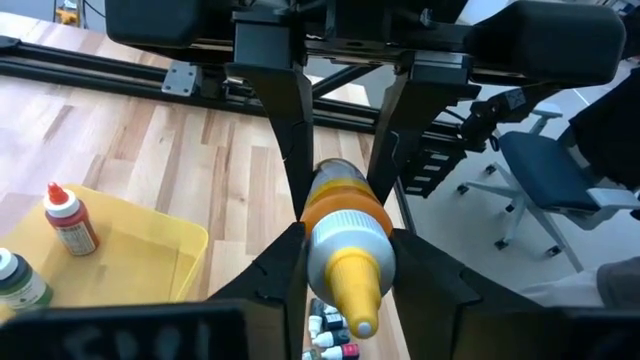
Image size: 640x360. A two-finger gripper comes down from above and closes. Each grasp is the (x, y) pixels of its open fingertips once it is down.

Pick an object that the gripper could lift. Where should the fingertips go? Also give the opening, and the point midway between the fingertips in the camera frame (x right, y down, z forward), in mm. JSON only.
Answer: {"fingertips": [[32, 211], [90, 200]], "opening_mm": 49, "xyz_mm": [-273, 24, 336]}

